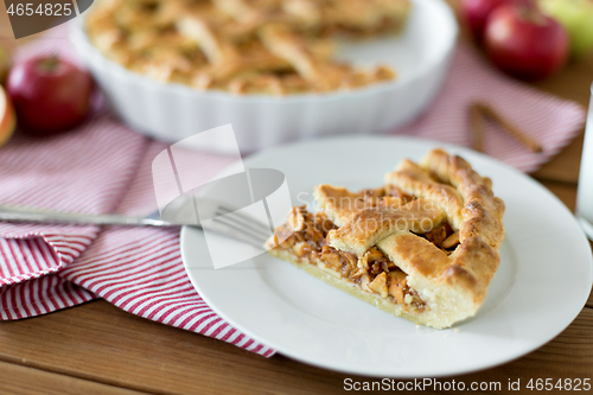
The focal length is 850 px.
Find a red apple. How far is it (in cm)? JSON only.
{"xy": [49, 95], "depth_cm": 72.4}
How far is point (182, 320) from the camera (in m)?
0.545
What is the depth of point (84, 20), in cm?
80.8
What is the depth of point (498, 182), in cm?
65.0
